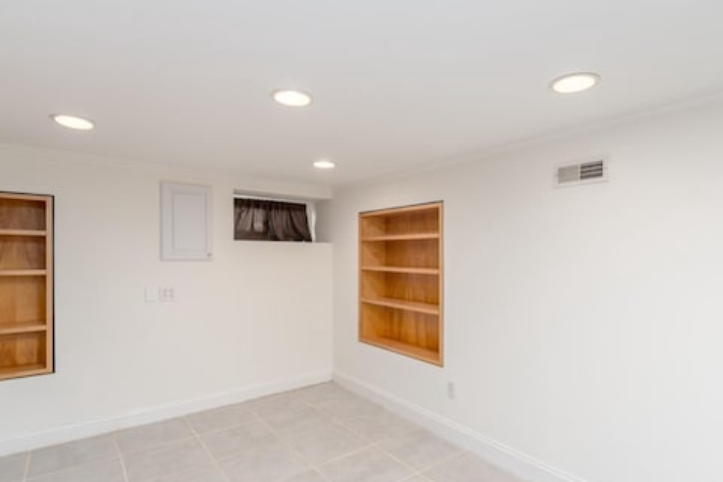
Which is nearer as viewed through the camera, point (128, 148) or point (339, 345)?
point (128, 148)

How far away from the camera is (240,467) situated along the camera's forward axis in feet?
9.17

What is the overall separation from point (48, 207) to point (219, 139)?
1.51 metres

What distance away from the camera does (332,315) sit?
185 inches

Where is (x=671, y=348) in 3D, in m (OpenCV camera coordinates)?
(1.58, 0.55, 1.92)

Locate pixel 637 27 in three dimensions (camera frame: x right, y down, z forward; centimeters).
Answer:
(93, -71, 134)

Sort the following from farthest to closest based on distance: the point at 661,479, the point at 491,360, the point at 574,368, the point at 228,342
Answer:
the point at 228,342, the point at 491,360, the point at 574,368, the point at 661,479

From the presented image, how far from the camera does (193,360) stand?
3851 millimetres

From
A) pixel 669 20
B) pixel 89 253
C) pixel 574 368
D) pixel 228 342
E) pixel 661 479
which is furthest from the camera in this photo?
pixel 228 342

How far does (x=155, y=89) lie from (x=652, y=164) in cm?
247

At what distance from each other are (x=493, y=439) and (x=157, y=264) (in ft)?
10.1

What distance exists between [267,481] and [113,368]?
5.71 ft

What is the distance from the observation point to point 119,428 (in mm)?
3481

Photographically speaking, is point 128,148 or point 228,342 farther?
point 228,342

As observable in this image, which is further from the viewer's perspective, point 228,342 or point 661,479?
point 228,342

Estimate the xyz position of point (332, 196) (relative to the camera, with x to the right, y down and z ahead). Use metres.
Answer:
(-0.31, -0.49, 4.70)

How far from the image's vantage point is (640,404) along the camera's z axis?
201cm

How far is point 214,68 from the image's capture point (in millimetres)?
1770

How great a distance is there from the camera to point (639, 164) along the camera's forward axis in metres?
2.08

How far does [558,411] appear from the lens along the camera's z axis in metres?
2.40

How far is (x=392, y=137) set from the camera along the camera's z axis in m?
2.68

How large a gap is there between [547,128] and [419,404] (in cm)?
243

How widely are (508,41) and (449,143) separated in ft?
4.32
